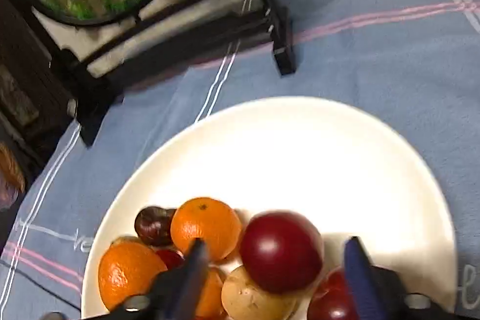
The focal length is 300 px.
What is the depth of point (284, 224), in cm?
12.9
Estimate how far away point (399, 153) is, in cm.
16.1
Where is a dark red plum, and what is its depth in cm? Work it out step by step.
Pixel: (280, 251)
Opposite edges: (238, 250), (323, 256)
Size in the image = √((323 − 238)² + (256 − 250)²) = 85 px
True size ≈ 3.8 cm
Depth = focal length × true size / size in the image = 300 × 3.8 / 85 = 13.4 cm
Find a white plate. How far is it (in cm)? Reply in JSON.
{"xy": [306, 152], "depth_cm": 21.1}
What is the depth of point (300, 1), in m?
0.41
